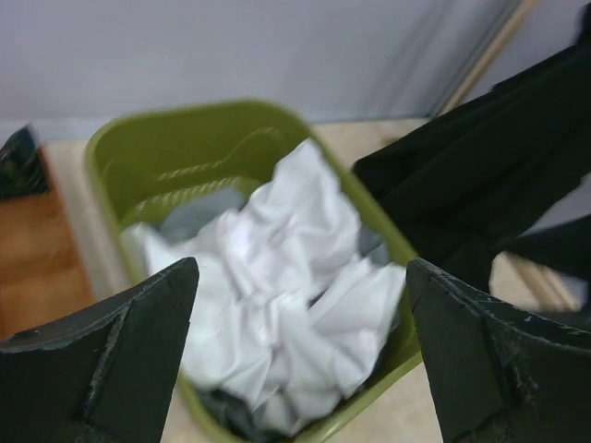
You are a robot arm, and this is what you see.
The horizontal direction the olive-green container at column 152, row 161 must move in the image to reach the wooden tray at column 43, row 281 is left.
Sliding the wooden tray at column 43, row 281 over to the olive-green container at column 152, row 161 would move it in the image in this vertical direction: up.
